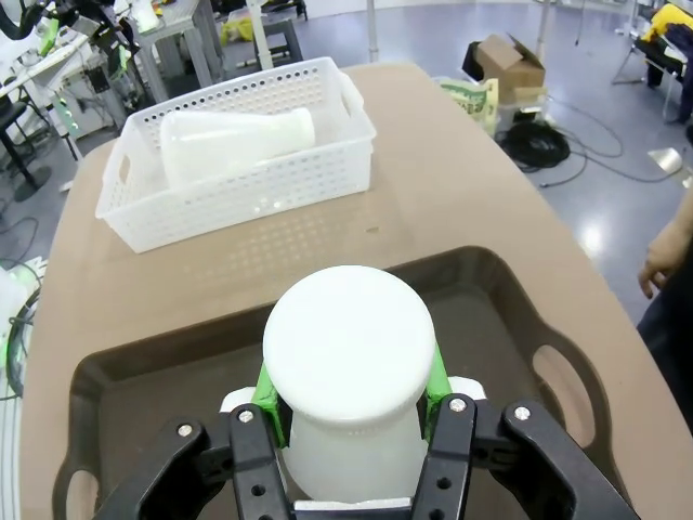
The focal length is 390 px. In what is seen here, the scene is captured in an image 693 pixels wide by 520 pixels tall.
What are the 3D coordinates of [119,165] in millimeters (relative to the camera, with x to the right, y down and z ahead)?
(-262, -120, 389)

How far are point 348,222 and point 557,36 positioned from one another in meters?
3.574

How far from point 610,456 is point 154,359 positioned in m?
0.354

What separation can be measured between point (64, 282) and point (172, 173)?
0.194 metres

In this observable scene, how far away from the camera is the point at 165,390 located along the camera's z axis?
0.292 meters

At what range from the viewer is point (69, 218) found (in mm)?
458

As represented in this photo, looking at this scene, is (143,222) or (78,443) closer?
(78,443)

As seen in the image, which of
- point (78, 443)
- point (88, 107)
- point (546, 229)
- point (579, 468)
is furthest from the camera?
point (88, 107)

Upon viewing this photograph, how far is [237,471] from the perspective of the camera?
8.3 centimetres

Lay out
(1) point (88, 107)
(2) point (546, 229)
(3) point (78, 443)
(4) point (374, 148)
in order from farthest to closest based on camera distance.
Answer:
(1) point (88, 107), (4) point (374, 148), (2) point (546, 229), (3) point (78, 443)

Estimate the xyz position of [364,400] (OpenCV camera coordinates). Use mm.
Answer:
(4, 34, 98)

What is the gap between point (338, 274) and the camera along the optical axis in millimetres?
122

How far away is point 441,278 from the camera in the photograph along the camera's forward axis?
0.317 metres

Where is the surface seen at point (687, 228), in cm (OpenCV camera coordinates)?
(42.7, -5.2, 36.1)

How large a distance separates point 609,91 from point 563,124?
0.756 meters

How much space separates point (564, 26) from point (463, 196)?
3.884 metres

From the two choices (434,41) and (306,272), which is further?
(434,41)

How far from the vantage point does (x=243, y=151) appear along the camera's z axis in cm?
40.6

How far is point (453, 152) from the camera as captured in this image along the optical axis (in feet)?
1.435

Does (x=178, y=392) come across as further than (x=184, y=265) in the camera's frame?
No

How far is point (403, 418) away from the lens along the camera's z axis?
0.115 meters

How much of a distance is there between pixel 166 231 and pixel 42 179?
2.804 metres

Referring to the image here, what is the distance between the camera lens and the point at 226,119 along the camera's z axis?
1.307ft
